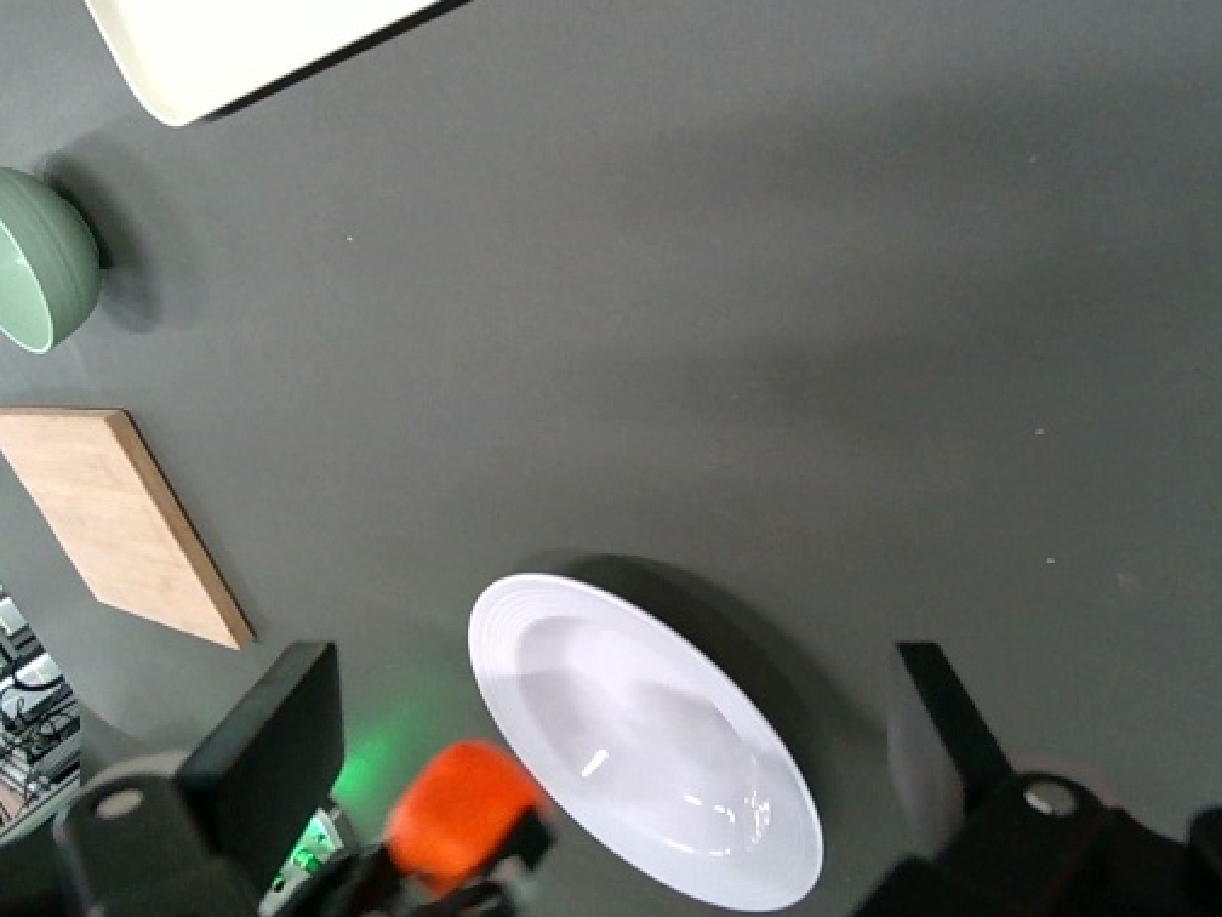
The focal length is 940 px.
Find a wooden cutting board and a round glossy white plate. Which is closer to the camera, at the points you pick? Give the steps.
Wooden cutting board: pixel (83, 462), depth ≈ 85.2 cm
Round glossy white plate: pixel (643, 741), depth ≈ 52.6 cm
Compare the depths: 52.6 < 85.2
Answer: round glossy white plate
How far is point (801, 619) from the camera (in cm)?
41.9
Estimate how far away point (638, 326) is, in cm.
39.0
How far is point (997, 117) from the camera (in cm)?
26.9
